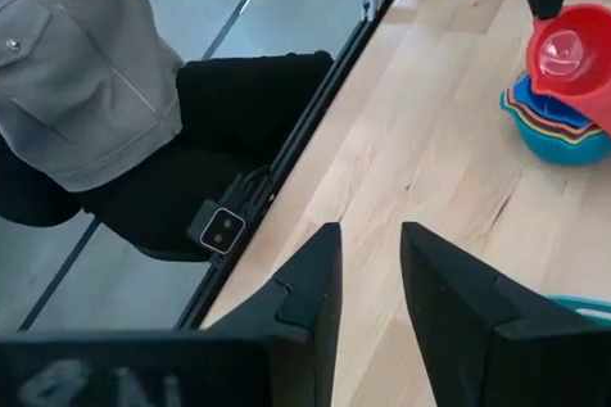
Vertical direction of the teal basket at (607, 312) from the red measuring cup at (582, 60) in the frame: down
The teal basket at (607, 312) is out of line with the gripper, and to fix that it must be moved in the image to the left.
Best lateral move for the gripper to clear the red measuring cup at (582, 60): left.
